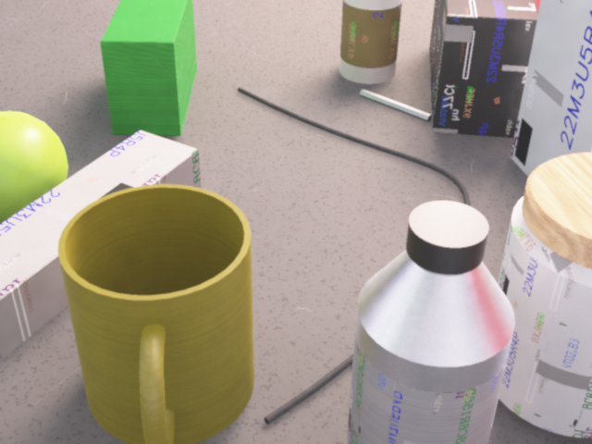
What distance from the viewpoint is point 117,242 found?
424mm

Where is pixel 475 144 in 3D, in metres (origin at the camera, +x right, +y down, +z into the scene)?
(0.140, -0.060, 0.643)

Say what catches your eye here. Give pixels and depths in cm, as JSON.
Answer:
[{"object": "bottle", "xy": [431, 337], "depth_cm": 31.2}]

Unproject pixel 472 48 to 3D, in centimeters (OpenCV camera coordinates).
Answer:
(13.1, -12.9, 61.1)

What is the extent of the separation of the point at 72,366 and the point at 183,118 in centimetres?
26.8

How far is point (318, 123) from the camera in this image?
25.92 inches

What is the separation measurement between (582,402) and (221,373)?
17.2 centimetres

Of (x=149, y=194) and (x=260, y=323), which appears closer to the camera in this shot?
(x=149, y=194)

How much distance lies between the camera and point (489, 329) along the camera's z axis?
1.041 feet

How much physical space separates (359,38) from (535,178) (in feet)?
1.149

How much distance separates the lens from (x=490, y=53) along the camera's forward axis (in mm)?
612

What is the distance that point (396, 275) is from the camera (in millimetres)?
324

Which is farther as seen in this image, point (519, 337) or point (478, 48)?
point (478, 48)

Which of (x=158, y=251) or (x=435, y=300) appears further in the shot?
(x=158, y=251)

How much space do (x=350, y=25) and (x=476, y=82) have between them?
0.133 m

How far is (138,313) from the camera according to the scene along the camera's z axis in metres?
0.351

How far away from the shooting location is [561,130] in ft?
1.815

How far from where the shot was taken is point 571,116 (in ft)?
1.768
